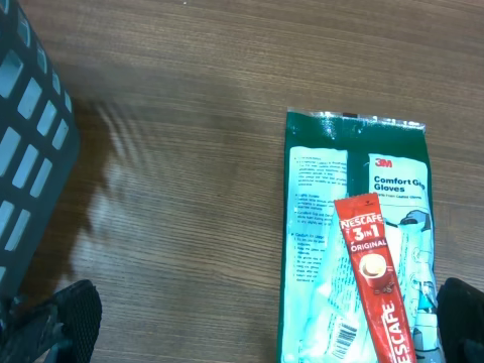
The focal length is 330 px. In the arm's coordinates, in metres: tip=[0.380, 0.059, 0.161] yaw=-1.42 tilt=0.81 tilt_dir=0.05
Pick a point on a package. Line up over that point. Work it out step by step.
Package: at (356, 155)
Where the gripper would land: (248, 300)
Error right in the image: about 0.092 m
Error up in the image: about 0.122 m
Image right, in the arm's axes = (cos(yaw), sin(yaw)) = (cos(-1.42), sin(-1.42)) = (0.150, -0.989)
Image up, in the arm's axes = (-sin(yaw), cos(yaw)) = (0.989, 0.150)
Move = error right * image right + error up * image up = 0.092 * (0.150, -0.989) + 0.122 * (0.989, 0.150) = (0.134, -0.073) m
Target = tip + move = (0.380, 0.059) + (0.134, -0.073) = (0.514, -0.014) m
Length of the move = sqrt(0.134^2 + (-0.073)^2) = 0.153 m
Lined up already (within 0.02 m)? 0.153 >= 0.02, so no
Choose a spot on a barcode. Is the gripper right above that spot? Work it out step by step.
Barcode: at (347, 332)
Where the gripper would land: (248, 300)
Error right in the image: about 0.067 m
Error up in the image: about -0.020 m
Image right, in the arm's axes = (cos(yaw), sin(yaw)) = (cos(-1.42), sin(-1.42)) = (0.150, -0.989)
Image up, in the arm's axes = (-sin(yaw), cos(yaw)) = (0.989, 0.150)
Move = error right * image right + error up * image up = 0.067 * (0.150, -0.989) + (-0.020) * (0.989, 0.150) = (-0.010, -0.069) m
Target = tip + move = (0.380, 0.059) + (-0.010, -0.069) = (0.370, -0.010) m
Length of the move = sqrt((-0.010)^2 + (-0.069)^2) = 0.070 m
Lined up (within 0.02 m)? 0.070 >= 0.02, so no
